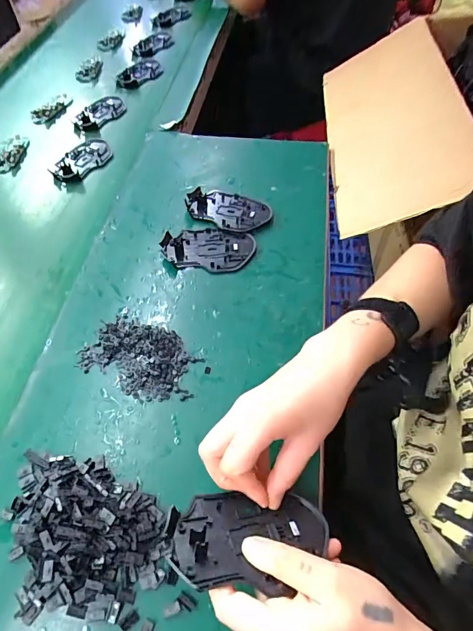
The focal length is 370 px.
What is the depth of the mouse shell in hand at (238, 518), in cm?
27.2
